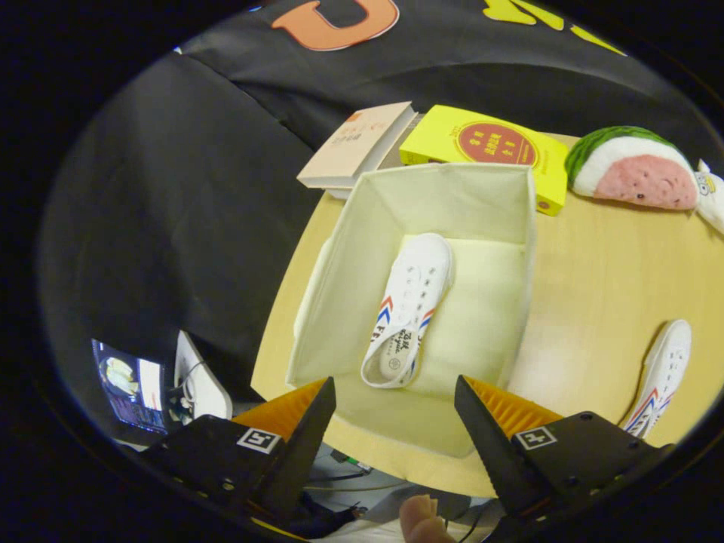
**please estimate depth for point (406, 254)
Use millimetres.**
Estimated at 325 millimetres.

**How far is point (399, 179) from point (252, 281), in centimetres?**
It comes to 76.4 centimetres.

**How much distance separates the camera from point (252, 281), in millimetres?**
845 millimetres from the camera.

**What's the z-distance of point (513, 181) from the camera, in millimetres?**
That's 187 millimetres.

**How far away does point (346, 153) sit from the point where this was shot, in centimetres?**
It's 39.8 centimetres away.

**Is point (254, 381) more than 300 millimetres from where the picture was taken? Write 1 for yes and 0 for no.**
1

